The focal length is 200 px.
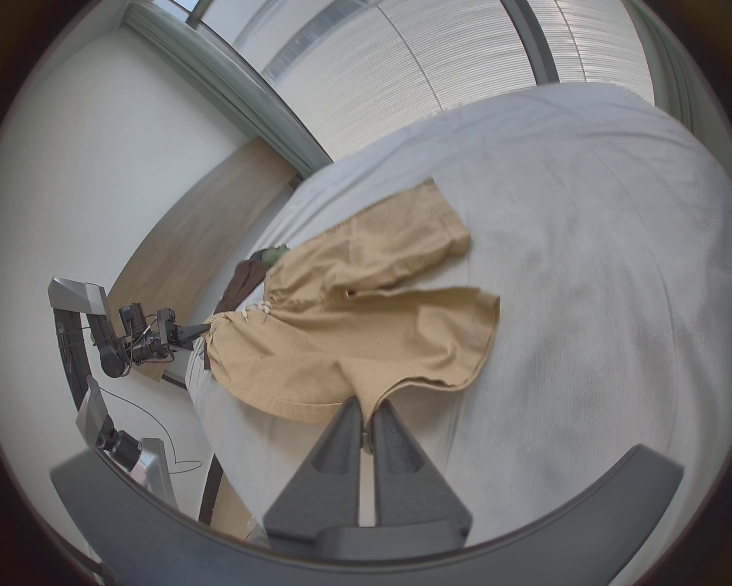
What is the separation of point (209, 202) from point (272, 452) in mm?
1165

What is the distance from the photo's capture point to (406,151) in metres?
0.55

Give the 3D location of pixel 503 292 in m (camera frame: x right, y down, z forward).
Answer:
(0.143, -0.001, 0.180)

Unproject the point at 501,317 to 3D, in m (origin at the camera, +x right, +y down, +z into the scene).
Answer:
(0.134, 0.024, 0.169)

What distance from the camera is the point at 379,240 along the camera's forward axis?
1.132ft

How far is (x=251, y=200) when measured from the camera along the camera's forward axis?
1.01 m

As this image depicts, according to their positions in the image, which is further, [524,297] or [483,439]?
[524,297]

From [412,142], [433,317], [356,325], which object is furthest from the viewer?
[412,142]

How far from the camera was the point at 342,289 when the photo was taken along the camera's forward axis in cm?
27.6

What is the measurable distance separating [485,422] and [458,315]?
0.10 metres

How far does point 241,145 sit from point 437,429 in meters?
1.67

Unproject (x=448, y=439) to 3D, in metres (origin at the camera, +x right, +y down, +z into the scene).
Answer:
(0.073, 0.129, 0.142)

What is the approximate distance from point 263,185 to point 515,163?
1.29 meters

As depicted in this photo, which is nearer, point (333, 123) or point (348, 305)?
point (348, 305)

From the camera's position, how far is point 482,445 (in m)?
0.12

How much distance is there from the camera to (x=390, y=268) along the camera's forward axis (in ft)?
0.83

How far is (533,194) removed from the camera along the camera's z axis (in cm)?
20.9

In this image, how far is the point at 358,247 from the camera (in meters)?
0.36

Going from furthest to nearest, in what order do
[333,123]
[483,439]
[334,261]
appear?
[333,123], [334,261], [483,439]

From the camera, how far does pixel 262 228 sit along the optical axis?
1083mm

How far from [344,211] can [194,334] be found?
1.536 feet

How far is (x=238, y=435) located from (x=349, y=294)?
0.35 meters

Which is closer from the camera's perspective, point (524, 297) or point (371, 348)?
point (524, 297)
